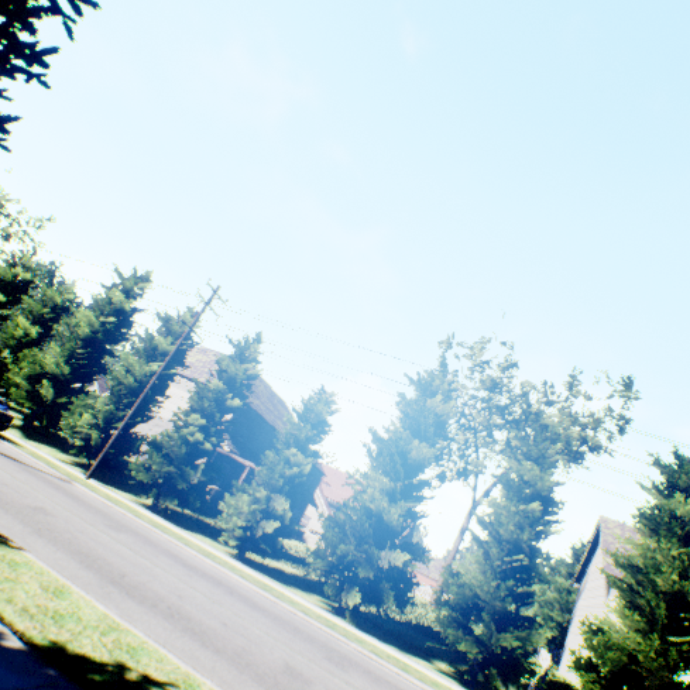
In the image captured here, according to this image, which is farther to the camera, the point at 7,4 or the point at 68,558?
the point at 68,558

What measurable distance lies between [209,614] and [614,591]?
950 inches

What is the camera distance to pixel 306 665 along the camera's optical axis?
9383 millimetres

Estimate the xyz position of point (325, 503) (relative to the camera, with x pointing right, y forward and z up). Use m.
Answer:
(-2.30, 55.54, -19.97)

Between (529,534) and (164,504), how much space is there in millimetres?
17131

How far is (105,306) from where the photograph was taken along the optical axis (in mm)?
30420

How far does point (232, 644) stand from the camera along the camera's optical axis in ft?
28.0

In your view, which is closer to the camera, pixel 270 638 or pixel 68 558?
pixel 68 558

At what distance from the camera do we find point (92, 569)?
29.9 ft

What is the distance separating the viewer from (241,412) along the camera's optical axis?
33.6 metres

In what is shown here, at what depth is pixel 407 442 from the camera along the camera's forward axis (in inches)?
827

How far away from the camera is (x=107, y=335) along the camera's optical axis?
30210 millimetres

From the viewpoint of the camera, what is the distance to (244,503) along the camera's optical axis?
800 inches

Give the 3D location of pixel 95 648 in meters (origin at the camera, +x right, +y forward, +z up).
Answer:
(-3.11, 5.64, -3.82)

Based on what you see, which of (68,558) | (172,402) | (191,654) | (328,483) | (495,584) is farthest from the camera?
(328,483)

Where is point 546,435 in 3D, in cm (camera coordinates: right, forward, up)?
(915, 1968, -415)

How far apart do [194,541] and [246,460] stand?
475 inches

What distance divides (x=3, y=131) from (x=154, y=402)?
23.6m

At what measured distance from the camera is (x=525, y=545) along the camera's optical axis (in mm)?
17288

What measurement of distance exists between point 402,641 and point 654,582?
1052cm

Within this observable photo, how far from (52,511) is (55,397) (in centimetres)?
1802

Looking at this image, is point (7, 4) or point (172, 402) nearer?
point (7, 4)

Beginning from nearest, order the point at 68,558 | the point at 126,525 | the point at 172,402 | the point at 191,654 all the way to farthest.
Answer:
the point at 191,654
the point at 68,558
the point at 126,525
the point at 172,402
